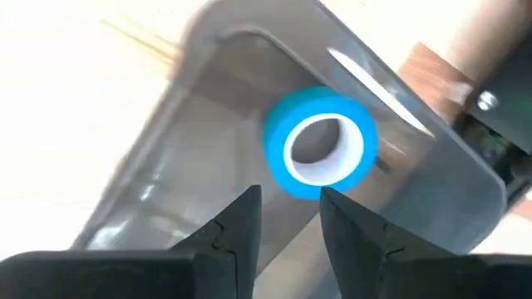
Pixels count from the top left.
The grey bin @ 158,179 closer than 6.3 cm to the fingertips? no
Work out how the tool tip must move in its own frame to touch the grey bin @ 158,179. 8.3 cm left / 2.5 cm down / 6.7 cm forward
